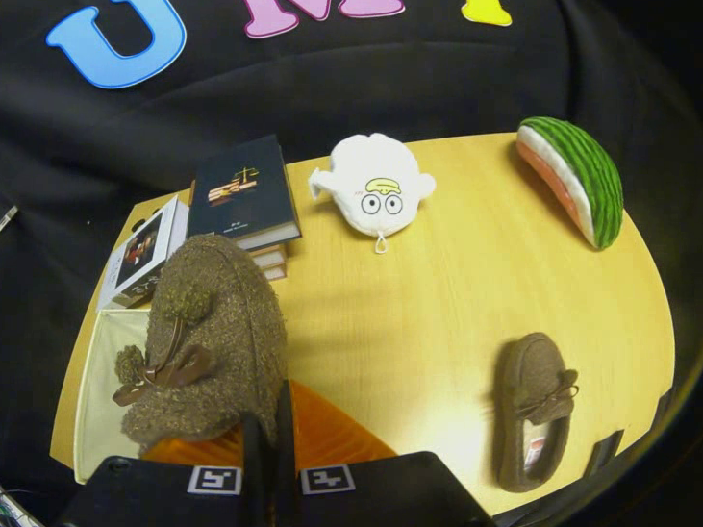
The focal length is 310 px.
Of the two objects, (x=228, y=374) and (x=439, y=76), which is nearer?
(x=228, y=374)

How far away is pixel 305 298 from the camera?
1.528ft

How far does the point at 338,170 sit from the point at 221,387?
17.27 inches

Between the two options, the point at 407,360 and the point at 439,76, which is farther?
the point at 439,76

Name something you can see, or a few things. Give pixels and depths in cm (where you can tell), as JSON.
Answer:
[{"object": "wooden table", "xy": [416, 303], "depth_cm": 43.3}, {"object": "storage box", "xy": [100, 380]}]

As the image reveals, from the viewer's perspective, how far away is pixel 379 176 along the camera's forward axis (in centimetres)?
45.7

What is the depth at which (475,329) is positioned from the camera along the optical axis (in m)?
0.391

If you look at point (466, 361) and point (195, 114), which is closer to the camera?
point (466, 361)

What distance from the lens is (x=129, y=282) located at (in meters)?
0.434

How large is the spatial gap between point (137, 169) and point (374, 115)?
0.644 metres

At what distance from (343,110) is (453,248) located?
1.550 ft

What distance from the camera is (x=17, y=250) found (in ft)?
1.808

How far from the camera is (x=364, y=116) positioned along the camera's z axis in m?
0.704

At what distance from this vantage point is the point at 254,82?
1.886ft

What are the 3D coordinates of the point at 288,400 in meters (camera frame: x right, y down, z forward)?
(-0.023, 0.066, 0.118)

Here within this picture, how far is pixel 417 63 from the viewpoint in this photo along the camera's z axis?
0.593 meters

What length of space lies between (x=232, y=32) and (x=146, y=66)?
0.707ft

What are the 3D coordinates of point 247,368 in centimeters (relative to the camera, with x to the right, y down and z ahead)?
(-4.0, 4.9, 11.6)
